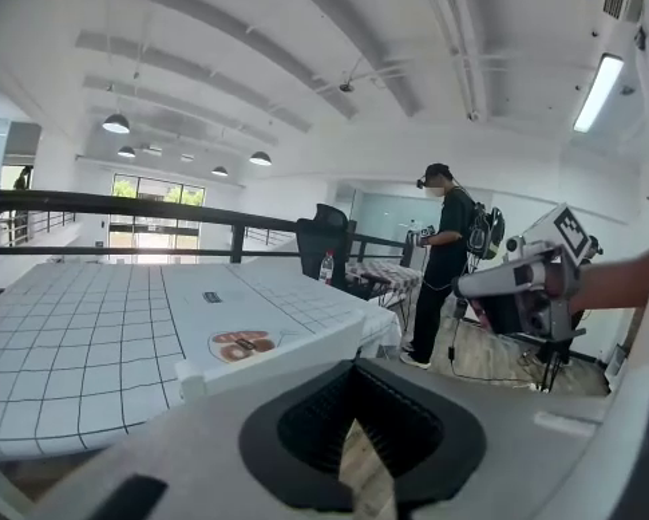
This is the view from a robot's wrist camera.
**Question:** From this vantage point, how far off is pixel (234, 118)?
**Answer:** 449 centimeters, roughly.

**Question:** Estimate how far from the lens pixel (284, 199) is.
**Answer:** The camera is 535 centimeters from pixel (284, 199).

**Question:** Report the point-to-point distance between pixel (274, 346) and pixel (345, 256).
**Answer:** I'd say 121 centimeters.

